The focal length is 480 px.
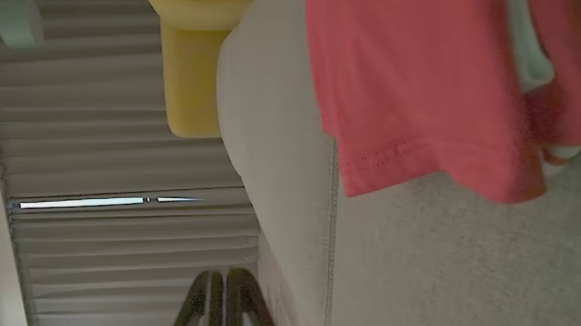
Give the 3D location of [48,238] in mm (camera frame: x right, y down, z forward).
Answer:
(-1980, 594, 3659)

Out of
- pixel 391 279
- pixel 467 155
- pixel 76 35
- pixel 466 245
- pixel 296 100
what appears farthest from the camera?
pixel 76 35

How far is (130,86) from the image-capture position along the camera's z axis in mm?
3566

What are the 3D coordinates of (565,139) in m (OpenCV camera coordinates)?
(0.073, -0.006, 0.142)

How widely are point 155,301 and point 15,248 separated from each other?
124.5 centimetres

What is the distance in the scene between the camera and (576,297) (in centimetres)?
15.3

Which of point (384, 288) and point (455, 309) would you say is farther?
point (384, 288)

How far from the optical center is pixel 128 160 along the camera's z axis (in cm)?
366.1

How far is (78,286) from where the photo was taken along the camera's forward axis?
3.773 m

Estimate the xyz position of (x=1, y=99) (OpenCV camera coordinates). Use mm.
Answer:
(-2142, -493, 3414)

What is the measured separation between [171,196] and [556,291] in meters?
3.764

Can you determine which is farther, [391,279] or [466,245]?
[391,279]

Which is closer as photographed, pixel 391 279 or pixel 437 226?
pixel 437 226

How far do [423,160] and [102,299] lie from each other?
4.155 m

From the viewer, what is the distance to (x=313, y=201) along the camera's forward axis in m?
0.621

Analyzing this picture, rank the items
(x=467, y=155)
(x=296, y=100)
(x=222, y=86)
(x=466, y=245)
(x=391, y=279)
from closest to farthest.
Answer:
(x=467, y=155) → (x=466, y=245) → (x=391, y=279) → (x=296, y=100) → (x=222, y=86)

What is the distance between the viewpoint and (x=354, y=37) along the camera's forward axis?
0.201 metres

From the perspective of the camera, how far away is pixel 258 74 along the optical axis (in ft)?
3.259

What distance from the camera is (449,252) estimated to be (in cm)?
21.8

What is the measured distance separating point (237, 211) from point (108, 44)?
5.189 feet

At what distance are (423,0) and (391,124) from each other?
0.197 ft

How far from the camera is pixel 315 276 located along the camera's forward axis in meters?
0.631

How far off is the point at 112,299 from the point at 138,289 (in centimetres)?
25.0
